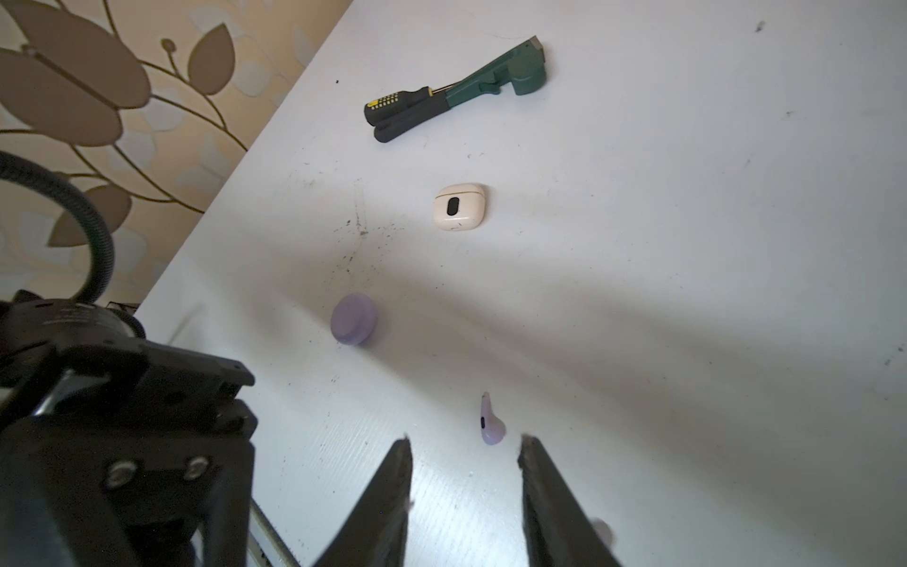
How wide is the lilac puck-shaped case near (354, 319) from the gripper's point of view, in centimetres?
4.7 centimetres
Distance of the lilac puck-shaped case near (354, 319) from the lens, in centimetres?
30.7 centimetres
